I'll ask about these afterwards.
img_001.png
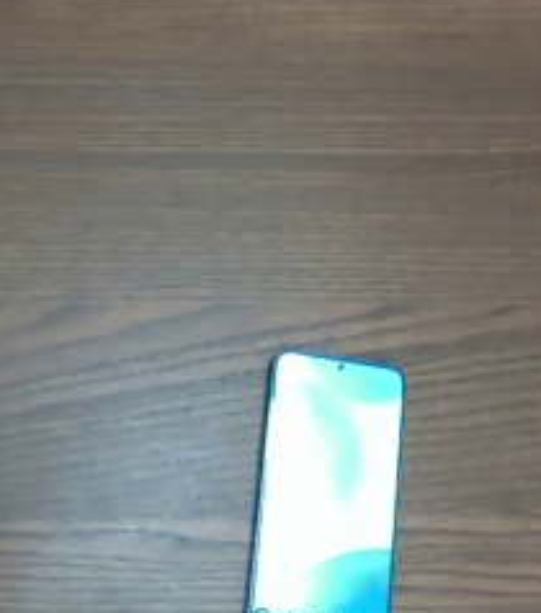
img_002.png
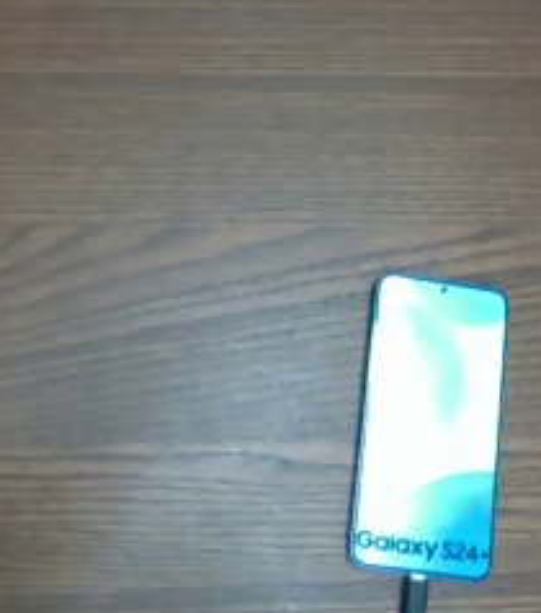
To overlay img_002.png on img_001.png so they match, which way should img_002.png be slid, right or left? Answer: Left.
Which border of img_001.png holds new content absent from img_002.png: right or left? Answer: Right.
